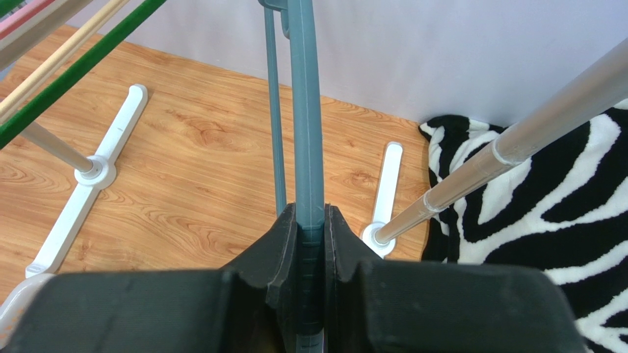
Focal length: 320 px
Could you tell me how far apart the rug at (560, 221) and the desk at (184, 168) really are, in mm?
around 583 millimetres
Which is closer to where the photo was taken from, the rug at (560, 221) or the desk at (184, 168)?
the rug
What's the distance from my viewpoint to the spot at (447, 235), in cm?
around 53.1 centimetres
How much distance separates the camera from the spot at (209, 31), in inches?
around 22.7 inches
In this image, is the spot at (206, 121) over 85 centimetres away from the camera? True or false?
false
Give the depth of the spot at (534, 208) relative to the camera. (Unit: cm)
around 41.5 centimetres
